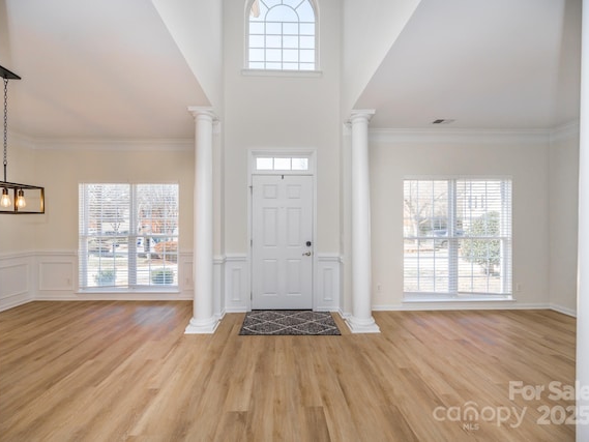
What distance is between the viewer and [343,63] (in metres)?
4.68

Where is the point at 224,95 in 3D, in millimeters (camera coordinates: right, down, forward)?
(-1097, -1946, 4708)

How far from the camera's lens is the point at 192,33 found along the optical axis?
2896mm

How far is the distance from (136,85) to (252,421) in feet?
10.6

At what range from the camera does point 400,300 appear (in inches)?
192

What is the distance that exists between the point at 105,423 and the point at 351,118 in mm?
4045

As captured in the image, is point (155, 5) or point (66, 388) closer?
point (155, 5)

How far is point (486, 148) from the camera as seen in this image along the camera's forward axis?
197 inches

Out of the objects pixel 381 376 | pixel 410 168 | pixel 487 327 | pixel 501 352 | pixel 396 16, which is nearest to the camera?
pixel 396 16

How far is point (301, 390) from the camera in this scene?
2.58 metres

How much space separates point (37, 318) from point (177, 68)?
4.13 metres

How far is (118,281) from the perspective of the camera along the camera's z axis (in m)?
5.26

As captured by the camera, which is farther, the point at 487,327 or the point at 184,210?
the point at 184,210

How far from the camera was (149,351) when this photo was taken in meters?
3.30

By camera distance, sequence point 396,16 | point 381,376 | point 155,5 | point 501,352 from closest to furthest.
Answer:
point 155,5, point 396,16, point 381,376, point 501,352

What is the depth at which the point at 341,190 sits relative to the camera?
4737 mm

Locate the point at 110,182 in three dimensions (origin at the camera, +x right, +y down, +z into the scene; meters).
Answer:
(-3.23, -0.67, 5.24)

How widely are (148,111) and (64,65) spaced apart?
1.20 metres

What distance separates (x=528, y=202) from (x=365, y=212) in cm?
297

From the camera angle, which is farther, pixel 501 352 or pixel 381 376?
pixel 501 352

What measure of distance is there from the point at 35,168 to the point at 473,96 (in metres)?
6.79

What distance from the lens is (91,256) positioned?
5.25 meters

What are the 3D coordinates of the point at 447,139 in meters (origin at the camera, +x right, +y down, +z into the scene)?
(2.44, -1.30, 4.95)
